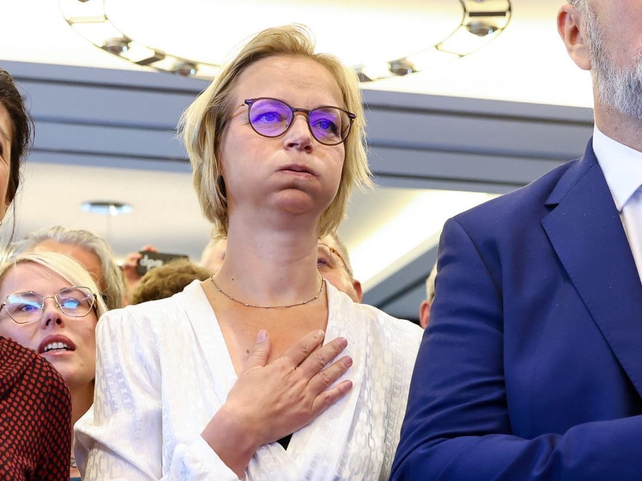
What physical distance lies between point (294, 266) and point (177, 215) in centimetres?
762

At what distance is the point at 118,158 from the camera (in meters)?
7.25

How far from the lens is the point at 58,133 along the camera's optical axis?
6.73m

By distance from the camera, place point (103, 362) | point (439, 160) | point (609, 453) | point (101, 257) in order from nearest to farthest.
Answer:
point (609, 453)
point (103, 362)
point (101, 257)
point (439, 160)

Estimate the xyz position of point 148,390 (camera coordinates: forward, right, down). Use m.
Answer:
(2.07, -0.32, 0.28)

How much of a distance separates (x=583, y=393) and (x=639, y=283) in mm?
198

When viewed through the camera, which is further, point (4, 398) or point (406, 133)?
point (406, 133)

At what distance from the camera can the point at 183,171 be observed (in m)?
7.60

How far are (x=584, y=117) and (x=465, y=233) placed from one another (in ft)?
15.7

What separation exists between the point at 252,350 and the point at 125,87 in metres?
4.17

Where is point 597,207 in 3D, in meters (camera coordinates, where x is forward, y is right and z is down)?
(1.75, 0.44, -0.05)

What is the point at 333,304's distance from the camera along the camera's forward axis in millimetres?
2278

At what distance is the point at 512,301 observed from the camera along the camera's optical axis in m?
1.69

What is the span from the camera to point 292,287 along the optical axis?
2267 mm

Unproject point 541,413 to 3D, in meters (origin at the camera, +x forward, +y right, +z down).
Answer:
(1.59, 0.32, 0.25)

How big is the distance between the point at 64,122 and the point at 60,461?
460 centimetres

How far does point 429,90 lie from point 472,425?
473 cm

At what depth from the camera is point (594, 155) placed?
186 centimetres

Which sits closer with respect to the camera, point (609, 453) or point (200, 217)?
point (609, 453)

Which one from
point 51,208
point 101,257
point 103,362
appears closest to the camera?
point 103,362

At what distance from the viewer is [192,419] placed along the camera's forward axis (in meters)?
2.01

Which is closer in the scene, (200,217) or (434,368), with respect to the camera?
(434,368)

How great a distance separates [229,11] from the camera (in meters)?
5.63
